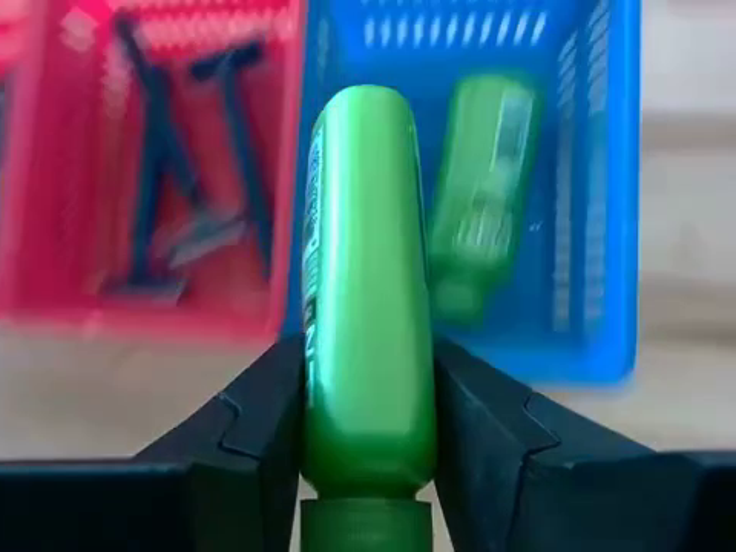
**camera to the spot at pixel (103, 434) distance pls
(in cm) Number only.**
23.3

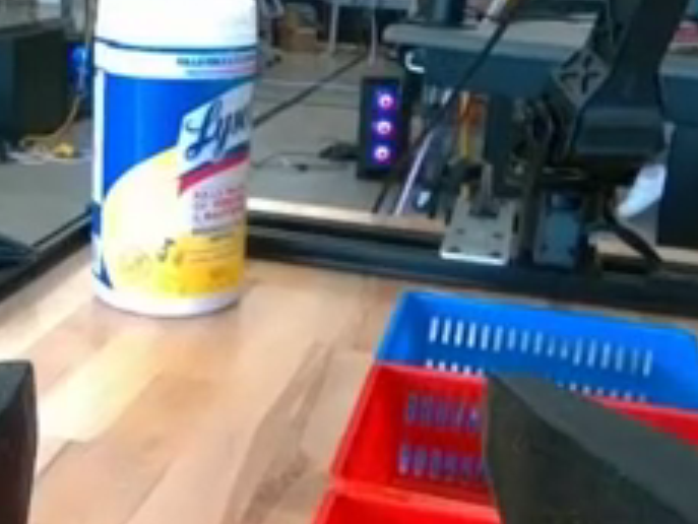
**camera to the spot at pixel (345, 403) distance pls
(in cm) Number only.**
53.2

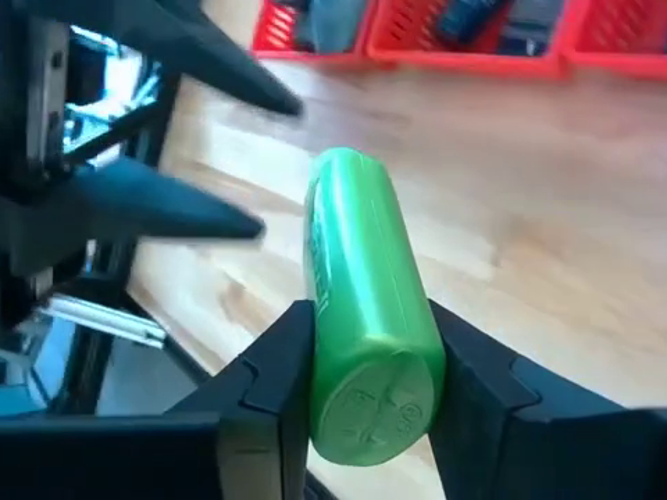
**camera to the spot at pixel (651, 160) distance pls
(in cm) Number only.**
22.6

